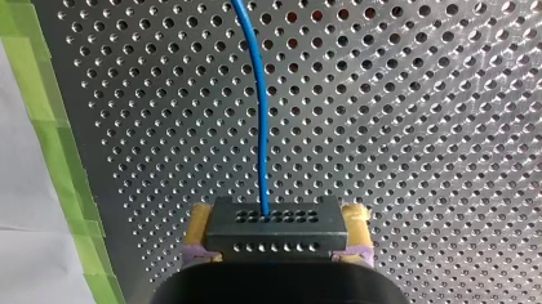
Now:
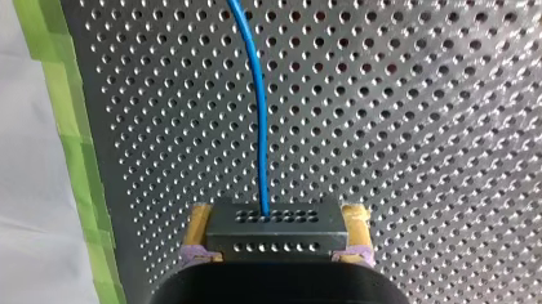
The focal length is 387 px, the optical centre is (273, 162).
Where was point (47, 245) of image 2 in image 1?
[29, 243]
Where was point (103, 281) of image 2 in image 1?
[95, 273]
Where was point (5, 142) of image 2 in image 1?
out of view
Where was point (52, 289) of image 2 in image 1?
[40, 290]
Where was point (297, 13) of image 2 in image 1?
out of view
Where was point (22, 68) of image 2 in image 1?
out of view
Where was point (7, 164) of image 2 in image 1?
out of view
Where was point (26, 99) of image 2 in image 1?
out of view
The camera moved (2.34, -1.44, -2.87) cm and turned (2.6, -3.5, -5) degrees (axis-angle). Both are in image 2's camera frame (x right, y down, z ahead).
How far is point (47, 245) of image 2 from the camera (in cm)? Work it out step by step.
Same point in image 1: (29, 243)
Lens distortion: small
With the camera's turn undone = (29, 243) rotated by (-2.6, 3.5, 5) degrees = (52, 238)
Shift in y = 238 - 245 = -7 px, too small to triangulate
Depth by eye ≈ 53.2 cm
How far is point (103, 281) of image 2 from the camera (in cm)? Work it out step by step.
Same point in image 1: (95, 273)
Lens distortion: small
With the camera's turn undone = (95, 273) rotated by (-2.6, 3.5, 5) degrees = (111, 274)
Shift in x = 111 - 103 = 8 px, too small to triangulate
Depth by eye ≈ 53.8 cm
